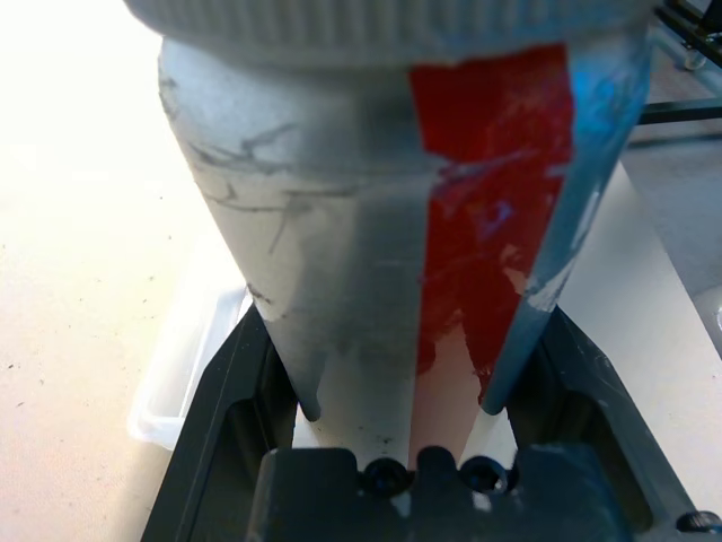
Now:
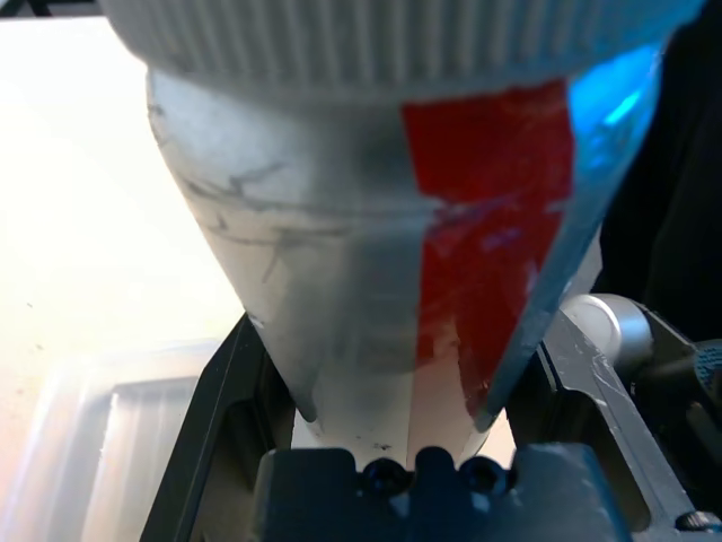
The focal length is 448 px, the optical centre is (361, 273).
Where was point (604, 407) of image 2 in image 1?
on the gripper
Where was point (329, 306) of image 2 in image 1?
moved
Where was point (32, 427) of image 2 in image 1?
[194, 312]
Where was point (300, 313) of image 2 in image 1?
moved
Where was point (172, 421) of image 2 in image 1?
hidden
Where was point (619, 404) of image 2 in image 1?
on the gripper
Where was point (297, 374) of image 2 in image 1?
on the gripper
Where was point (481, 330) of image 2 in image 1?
on the gripper
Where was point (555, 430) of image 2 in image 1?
on the gripper
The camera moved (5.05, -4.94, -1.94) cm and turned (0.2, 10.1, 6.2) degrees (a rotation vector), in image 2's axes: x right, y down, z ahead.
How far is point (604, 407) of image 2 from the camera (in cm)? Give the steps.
Match in image 1: it moves with the camera, so can't triangulate
Depth by eye ≈ 7.5 cm
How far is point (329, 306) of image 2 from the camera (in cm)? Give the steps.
Match in image 1: it moved, so can't triangulate
Depth by eye ≈ 6.2 cm
